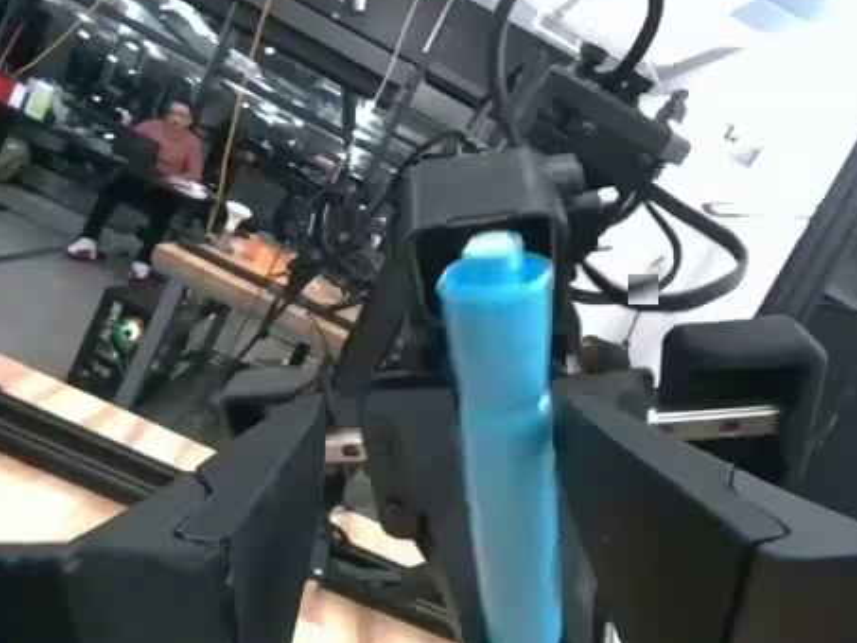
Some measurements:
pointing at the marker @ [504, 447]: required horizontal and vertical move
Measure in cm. Right by 1.0 centimetres, down by 0.2 centimetres
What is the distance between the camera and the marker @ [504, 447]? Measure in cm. Roughly 10.6 centimetres
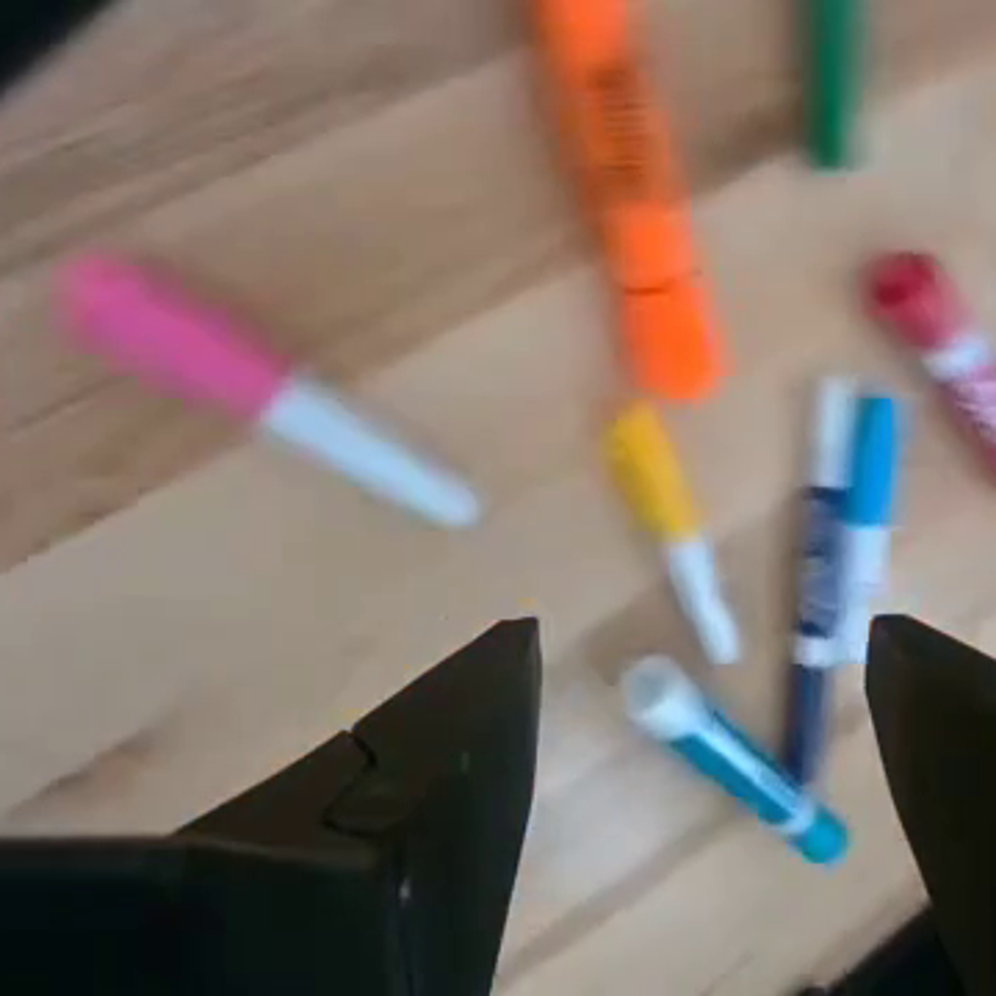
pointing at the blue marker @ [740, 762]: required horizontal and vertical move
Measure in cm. Right by 2.1 centimetres, down by 10.2 centimetres
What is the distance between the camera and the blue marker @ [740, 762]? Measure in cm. Roughly 25.9 centimetres
